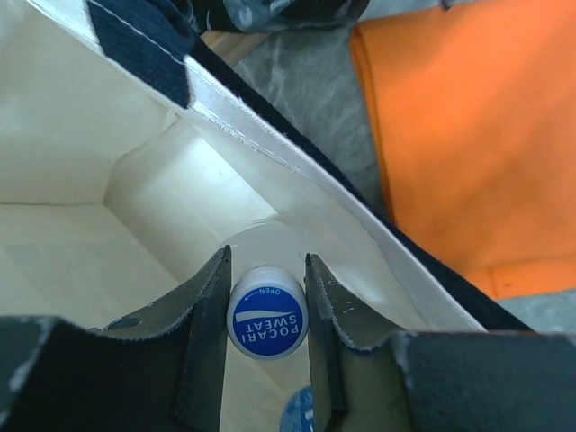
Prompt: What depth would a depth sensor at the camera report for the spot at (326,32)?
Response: Around 0.369 m

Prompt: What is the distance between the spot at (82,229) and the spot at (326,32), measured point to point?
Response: Around 0.306 m

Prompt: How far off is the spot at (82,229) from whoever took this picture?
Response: Around 0.294 m

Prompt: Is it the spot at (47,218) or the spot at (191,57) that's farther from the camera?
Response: The spot at (47,218)

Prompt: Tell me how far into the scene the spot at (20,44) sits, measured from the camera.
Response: Around 0.162 m

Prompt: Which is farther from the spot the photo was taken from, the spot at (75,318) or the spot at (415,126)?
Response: The spot at (415,126)

